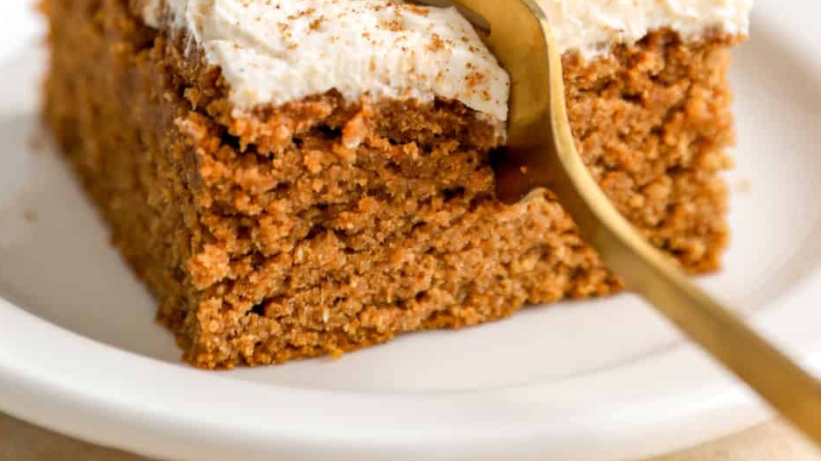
**Determine whether the spot at x=147, y=91 is located at a distance greater than 20 centimeters from the camera. Answer yes or no.**
yes

**Is the camera more than 23 centimeters away from the frosted cake square located at x=370, y=86? Answer yes or no.**
yes

**Where along the depth axis is the spot at x=375, y=125, counting from the camera?**
approximately 31 centimeters

**Give the depth of the spot at x=309, y=209 relative to the camera.**
approximately 31 centimeters

**Less than 20 centimeters from the camera: is that where the spot at x=430, y=25 is? Answer yes or no.**
no

